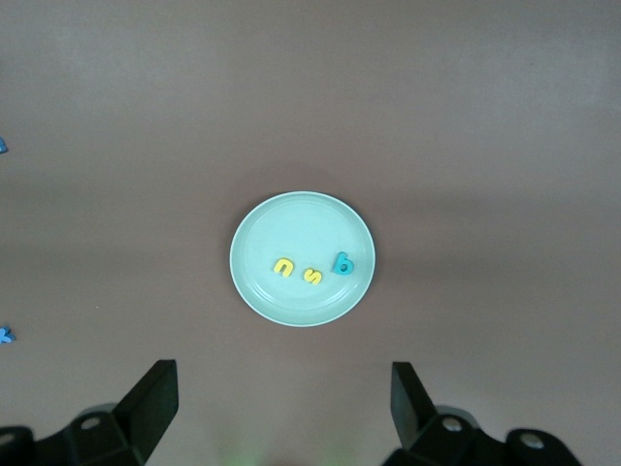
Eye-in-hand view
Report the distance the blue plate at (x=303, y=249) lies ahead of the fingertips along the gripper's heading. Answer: Looks like 364 millimeters.
